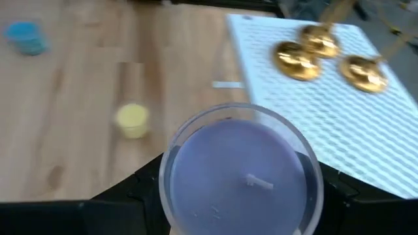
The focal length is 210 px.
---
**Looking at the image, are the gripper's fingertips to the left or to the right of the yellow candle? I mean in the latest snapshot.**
right

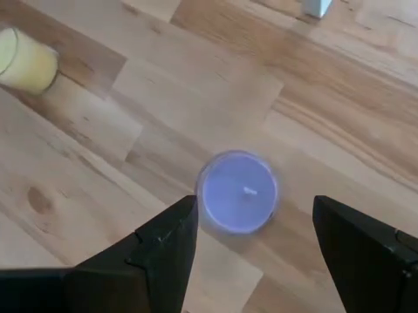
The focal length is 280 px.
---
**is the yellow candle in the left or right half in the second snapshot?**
left

